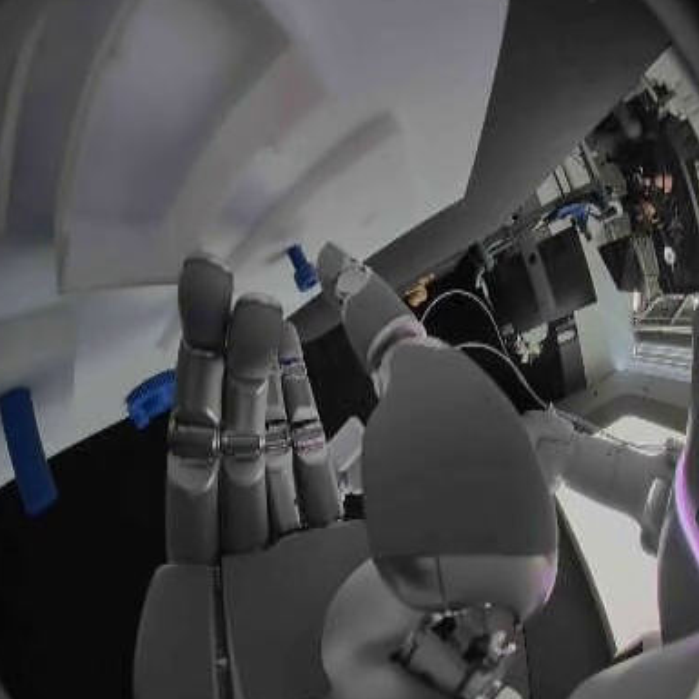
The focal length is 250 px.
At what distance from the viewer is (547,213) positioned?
0.761 m

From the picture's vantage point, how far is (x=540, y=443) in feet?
1.073

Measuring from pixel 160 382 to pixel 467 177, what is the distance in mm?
295

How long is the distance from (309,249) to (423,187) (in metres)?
0.087

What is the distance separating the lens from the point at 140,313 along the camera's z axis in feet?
0.313

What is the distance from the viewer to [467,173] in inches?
6.29

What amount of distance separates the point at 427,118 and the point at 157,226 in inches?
4.42

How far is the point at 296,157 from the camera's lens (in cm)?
7.8

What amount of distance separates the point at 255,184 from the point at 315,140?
2.5 cm

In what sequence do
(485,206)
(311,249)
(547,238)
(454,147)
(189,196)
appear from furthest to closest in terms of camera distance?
(547,238) > (485,206) > (311,249) > (454,147) > (189,196)

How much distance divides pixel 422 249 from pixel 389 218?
0.201 m

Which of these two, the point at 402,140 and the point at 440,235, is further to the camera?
the point at 440,235

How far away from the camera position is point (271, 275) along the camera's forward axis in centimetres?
15.7

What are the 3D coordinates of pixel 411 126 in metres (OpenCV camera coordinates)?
(0.027, -0.079, 0.090)

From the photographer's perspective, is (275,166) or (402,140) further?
(402,140)

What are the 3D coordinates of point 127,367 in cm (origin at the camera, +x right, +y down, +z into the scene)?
(-15.6, 0.6, 12.9)

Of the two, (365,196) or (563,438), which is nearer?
(365,196)

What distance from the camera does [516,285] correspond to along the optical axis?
0.987 m

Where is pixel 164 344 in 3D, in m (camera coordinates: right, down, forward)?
(-0.130, -0.006, 0.142)

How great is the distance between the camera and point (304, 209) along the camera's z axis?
4.37 inches

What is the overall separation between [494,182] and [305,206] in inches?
8.35

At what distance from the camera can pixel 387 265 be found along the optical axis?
344 mm

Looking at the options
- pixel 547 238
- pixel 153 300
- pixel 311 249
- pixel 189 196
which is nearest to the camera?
pixel 189 196
